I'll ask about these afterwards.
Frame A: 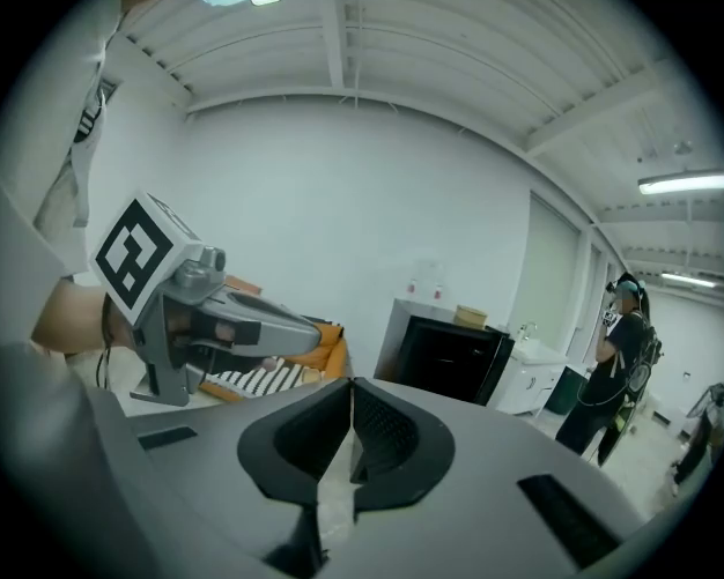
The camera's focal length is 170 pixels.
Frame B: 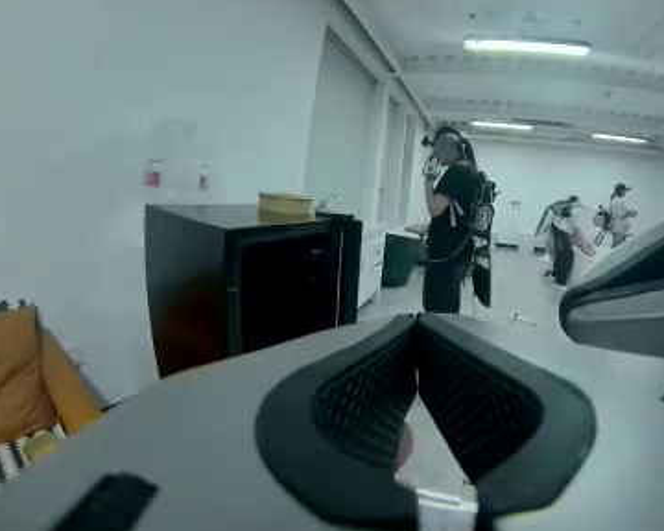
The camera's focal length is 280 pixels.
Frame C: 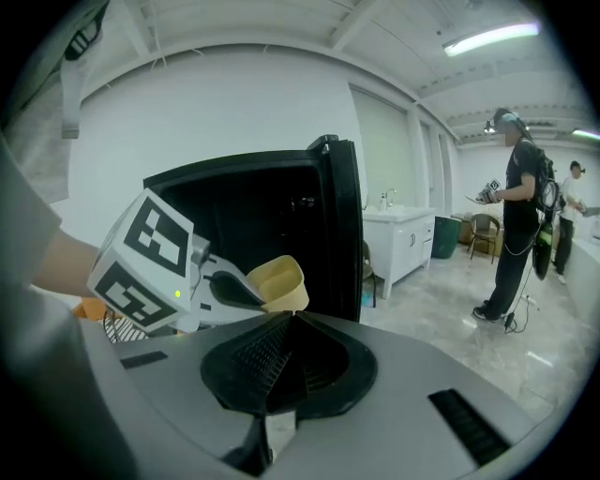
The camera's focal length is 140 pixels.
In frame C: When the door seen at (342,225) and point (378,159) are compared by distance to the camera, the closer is the door seen at (342,225).
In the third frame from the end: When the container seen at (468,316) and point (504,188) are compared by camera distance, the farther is point (504,188).
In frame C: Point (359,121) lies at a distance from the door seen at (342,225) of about 1.94 m.
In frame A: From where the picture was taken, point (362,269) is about 1.42 m away.
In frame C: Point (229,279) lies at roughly 0.18 m from the camera.
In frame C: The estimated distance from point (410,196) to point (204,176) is 2.83 m.
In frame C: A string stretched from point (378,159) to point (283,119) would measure 1.31 m.
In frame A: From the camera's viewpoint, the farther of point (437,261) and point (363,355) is point (363,355).
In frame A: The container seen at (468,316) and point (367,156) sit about 1.44 m from each other.
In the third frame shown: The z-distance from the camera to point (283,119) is 1.02 m.
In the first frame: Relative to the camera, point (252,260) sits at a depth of 1.38 m.
